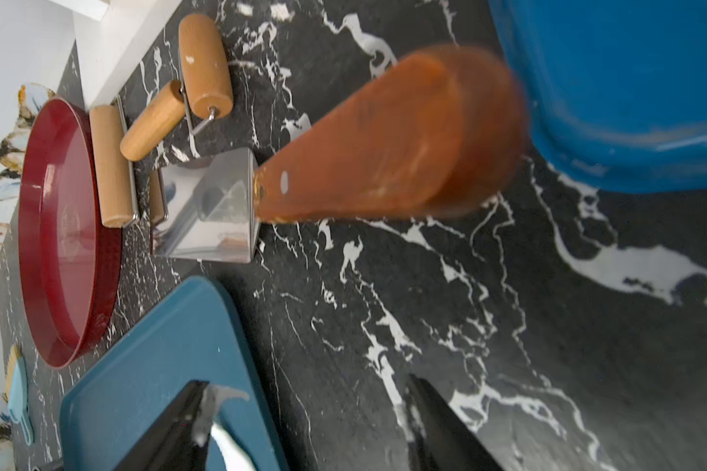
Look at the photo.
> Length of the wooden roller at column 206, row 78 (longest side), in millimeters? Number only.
61
